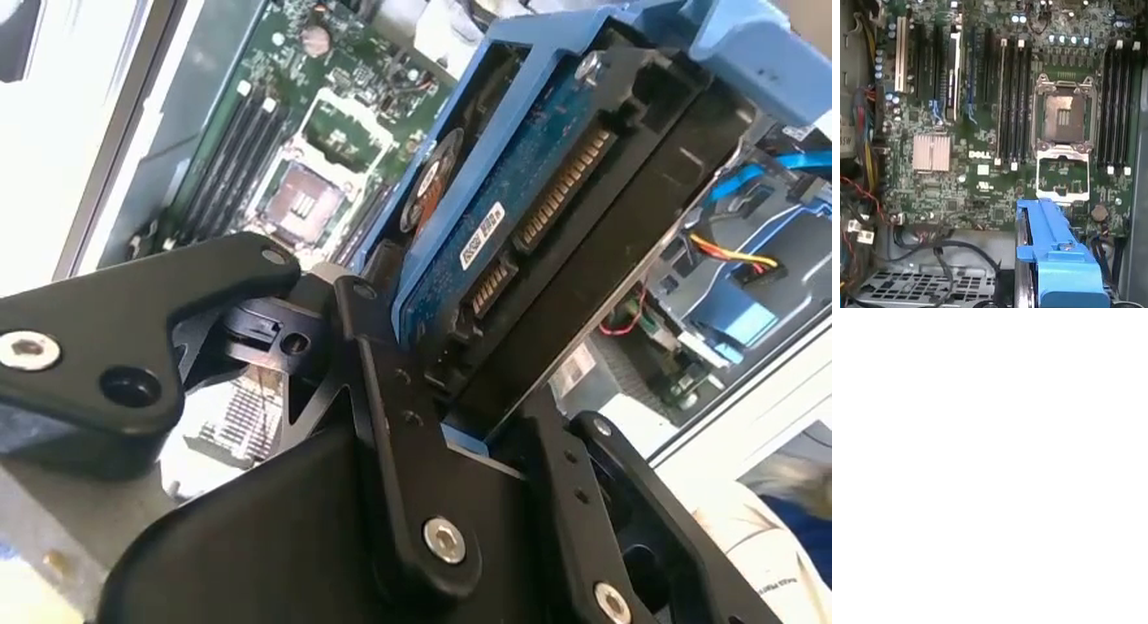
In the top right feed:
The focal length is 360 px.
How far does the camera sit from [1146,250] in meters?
0.379

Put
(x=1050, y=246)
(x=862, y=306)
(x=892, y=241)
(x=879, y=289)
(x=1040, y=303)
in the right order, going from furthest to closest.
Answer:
(x=892, y=241)
(x=879, y=289)
(x=862, y=306)
(x=1050, y=246)
(x=1040, y=303)

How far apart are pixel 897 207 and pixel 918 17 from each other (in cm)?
23.3

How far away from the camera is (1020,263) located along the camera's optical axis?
0.116 m

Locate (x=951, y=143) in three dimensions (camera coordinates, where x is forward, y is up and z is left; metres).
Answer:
(0.441, 0.013, 0.052)

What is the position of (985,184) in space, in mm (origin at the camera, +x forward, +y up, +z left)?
(444, -38, 10)

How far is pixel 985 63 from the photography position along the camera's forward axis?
0.432 m

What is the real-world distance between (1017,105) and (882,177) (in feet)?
0.616

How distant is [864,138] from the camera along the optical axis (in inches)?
14.96

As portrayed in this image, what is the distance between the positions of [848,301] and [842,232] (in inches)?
2.87

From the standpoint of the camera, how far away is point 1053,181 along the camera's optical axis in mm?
439

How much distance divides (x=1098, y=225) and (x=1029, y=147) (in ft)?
0.430

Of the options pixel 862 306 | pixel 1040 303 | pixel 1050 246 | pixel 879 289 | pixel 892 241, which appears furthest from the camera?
pixel 892 241

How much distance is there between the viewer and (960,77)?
0.379 meters

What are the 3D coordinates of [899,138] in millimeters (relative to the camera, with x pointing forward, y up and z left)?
(448, 19, 115)

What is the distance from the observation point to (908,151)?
0.448m

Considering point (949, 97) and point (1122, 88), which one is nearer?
point (949, 97)

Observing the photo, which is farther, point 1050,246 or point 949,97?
point 949,97

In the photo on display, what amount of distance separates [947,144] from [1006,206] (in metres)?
0.105

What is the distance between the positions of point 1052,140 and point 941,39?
0.593 ft

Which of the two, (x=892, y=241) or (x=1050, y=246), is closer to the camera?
(x=1050, y=246)

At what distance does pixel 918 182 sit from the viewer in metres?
0.448

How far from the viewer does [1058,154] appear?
1.412 ft
